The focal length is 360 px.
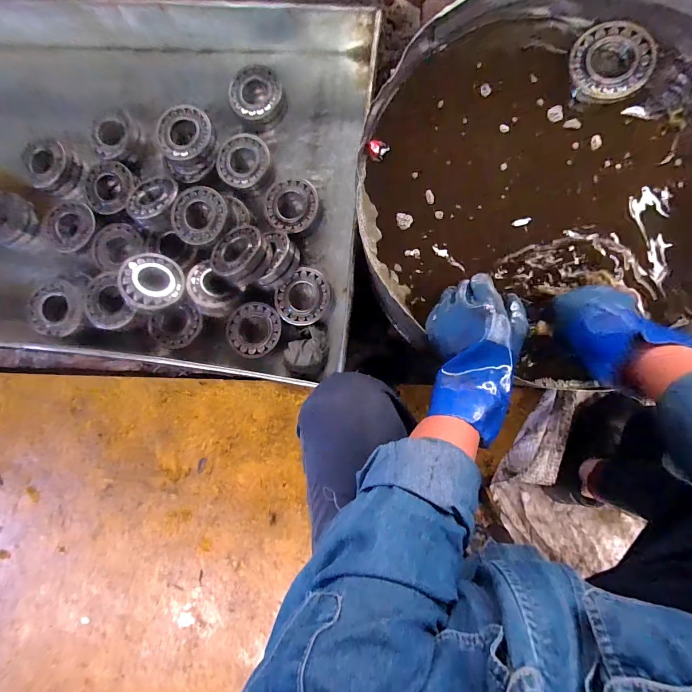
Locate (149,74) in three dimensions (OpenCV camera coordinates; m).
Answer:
(-0.409, -0.564, 0.745)

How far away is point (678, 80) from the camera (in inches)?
20.39

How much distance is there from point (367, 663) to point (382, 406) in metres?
0.234

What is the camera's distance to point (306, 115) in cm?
76.3

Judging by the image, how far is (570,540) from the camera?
757 millimetres

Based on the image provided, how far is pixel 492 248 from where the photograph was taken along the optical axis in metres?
0.537

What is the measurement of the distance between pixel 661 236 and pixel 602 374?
0.286m

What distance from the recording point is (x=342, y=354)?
637 mm

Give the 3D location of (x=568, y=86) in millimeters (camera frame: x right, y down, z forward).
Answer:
(335, -391, 538)

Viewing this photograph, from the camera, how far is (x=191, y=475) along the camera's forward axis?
91.1 cm

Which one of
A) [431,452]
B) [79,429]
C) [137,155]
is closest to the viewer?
[431,452]

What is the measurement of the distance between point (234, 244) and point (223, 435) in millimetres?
475

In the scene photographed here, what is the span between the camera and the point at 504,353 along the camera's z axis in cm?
41.7

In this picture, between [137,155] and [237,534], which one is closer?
[137,155]

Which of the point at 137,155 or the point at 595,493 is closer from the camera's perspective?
the point at 595,493

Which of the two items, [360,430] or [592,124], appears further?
[592,124]

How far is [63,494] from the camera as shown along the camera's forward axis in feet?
3.267

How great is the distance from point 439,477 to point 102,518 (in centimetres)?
105.5

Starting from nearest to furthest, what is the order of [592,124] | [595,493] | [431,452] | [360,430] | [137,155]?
1. [431,452]
2. [360,430]
3. [592,124]
4. [595,493]
5. [137,155]

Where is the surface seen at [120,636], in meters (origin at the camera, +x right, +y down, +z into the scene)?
(-0.568, 0.732, 0.902)

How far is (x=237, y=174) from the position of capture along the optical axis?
741 millimetres

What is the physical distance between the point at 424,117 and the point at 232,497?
0.891 metres

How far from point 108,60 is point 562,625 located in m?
1.059
